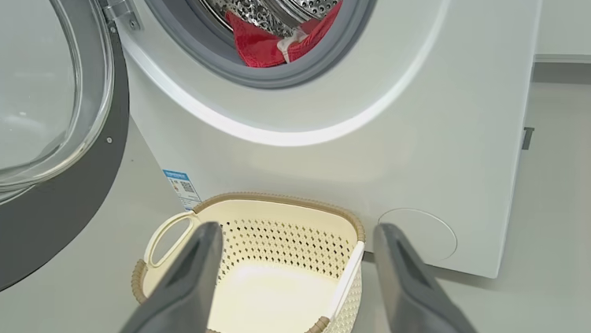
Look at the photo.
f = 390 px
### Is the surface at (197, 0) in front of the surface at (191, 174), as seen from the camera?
yes

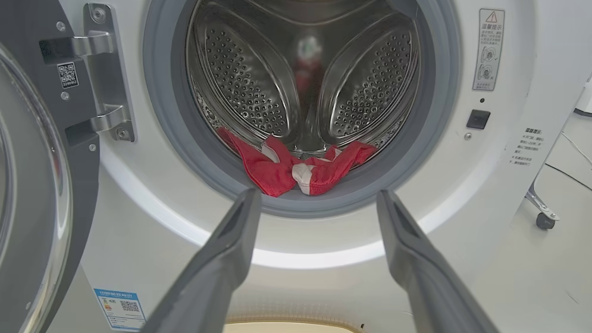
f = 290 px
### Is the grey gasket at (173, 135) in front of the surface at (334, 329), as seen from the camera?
yes

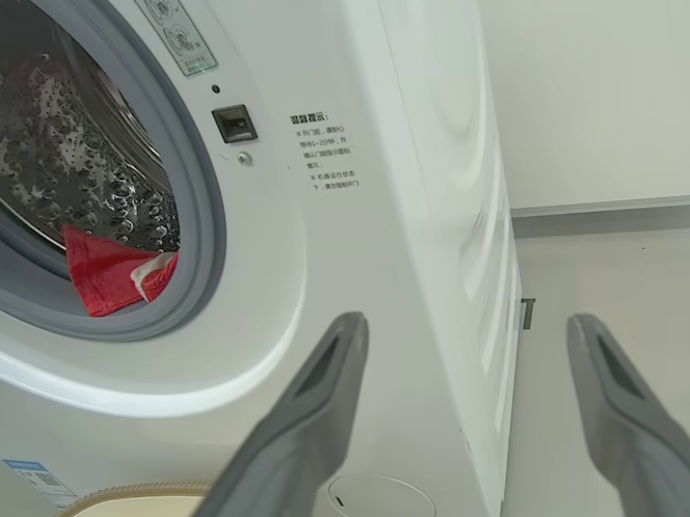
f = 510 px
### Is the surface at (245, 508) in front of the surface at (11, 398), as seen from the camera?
yes

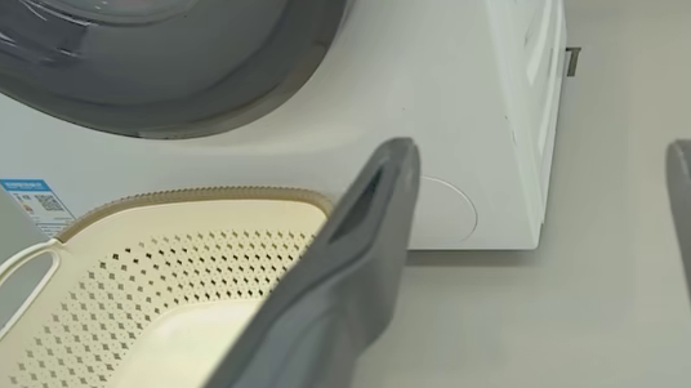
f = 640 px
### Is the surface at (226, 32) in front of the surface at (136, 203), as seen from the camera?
yes

